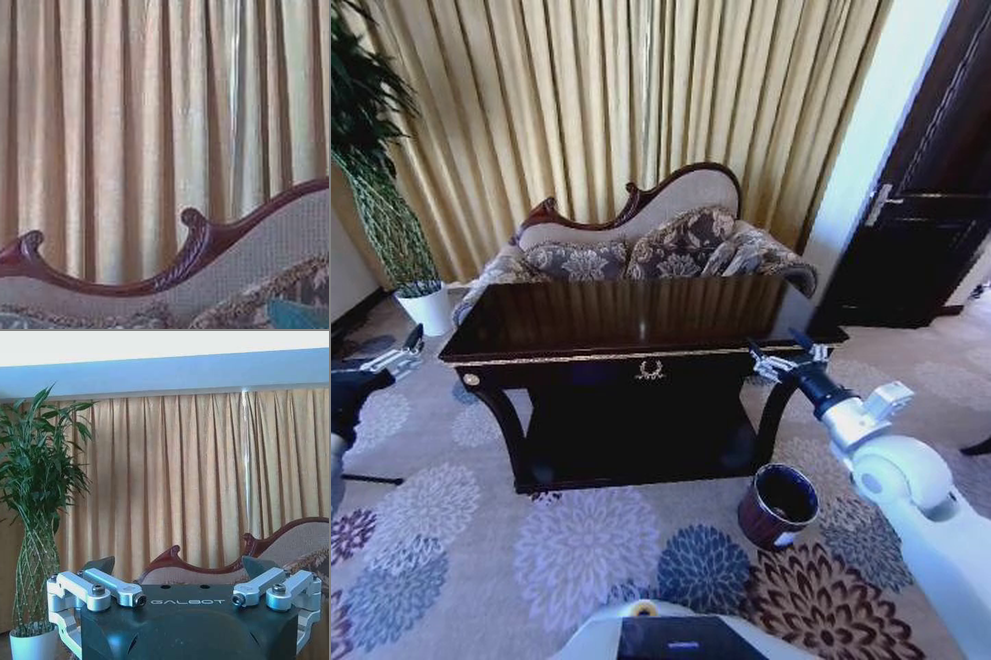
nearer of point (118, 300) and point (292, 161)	point (118, 300)
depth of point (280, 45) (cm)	262
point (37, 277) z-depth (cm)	209
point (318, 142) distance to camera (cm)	260
